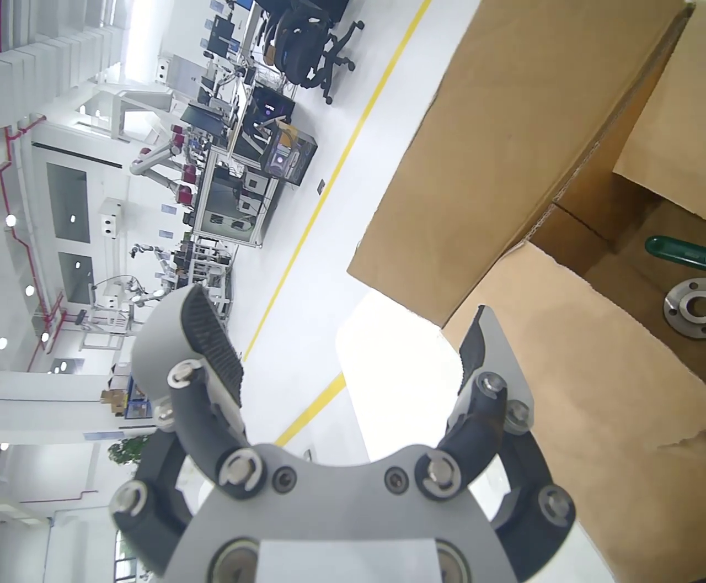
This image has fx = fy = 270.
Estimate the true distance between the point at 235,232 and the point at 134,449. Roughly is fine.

532cm

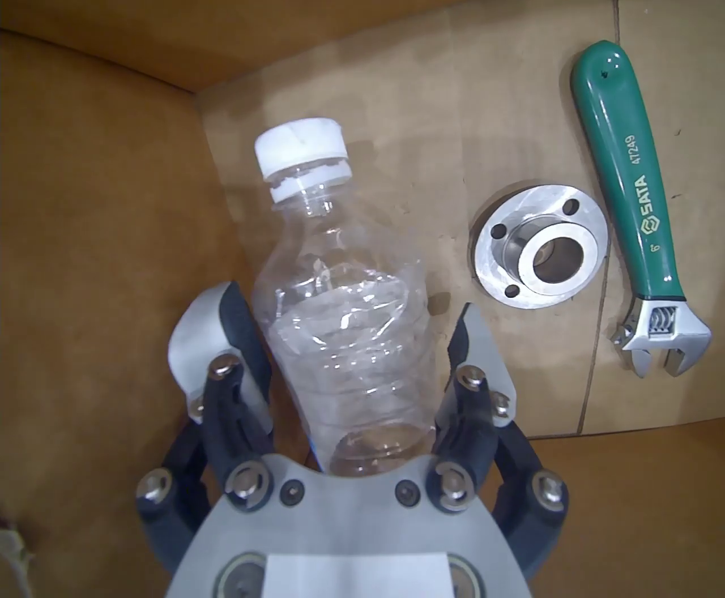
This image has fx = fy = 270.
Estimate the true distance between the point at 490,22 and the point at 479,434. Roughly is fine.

16cm

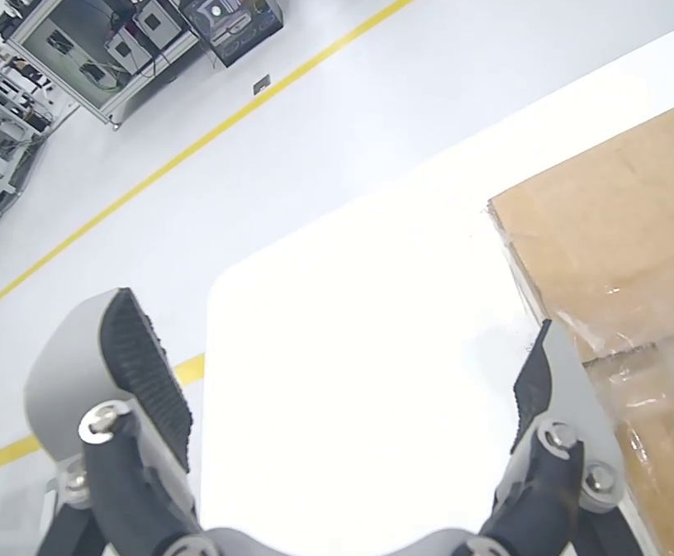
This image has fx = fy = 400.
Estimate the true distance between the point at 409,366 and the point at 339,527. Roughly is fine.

17cm

